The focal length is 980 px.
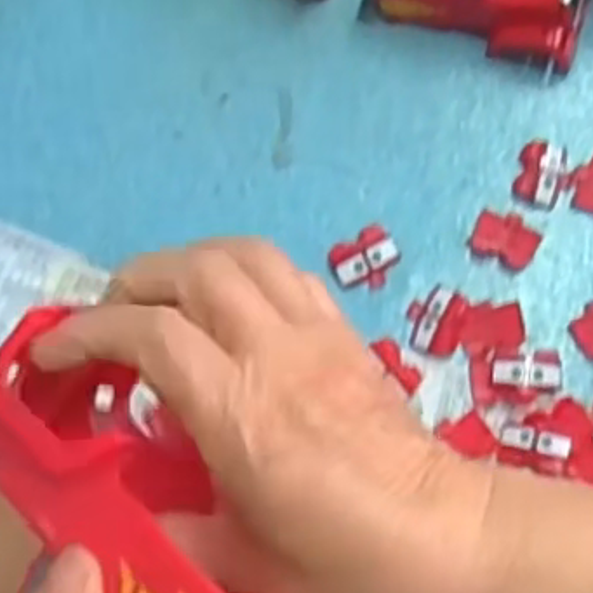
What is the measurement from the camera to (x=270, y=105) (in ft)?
1.947

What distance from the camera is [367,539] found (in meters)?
0.277

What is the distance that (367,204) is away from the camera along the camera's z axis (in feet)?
1.891

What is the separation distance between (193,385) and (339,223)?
0.309 m

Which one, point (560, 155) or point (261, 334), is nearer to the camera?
point (261, 334)

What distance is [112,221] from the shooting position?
1.926 ft

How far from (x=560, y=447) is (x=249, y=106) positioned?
270 millimetres

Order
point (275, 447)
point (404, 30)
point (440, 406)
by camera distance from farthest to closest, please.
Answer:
1. point (404, 30)
2. point (440, 406)
3. point (275, 447)

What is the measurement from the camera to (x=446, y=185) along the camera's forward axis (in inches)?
22.59

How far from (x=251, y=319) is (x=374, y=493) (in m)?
0.063

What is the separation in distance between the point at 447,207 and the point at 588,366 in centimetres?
12.2

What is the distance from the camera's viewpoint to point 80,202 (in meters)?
0.591

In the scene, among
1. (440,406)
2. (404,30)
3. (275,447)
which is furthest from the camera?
(404,30)

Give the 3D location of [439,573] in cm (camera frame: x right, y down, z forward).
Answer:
(4.1, 7.9, 27.6)

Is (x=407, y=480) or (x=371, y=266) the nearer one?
(x=407, y=480)

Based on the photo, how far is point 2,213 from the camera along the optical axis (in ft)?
1.935

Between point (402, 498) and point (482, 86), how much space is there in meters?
0.367

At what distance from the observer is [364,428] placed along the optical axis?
0.290 m

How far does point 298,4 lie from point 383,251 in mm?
165

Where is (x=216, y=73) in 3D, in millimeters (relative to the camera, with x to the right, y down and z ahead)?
(-48, -134, 599)

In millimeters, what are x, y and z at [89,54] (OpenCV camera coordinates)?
(-124, -146, 609)

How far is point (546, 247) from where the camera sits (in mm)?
554
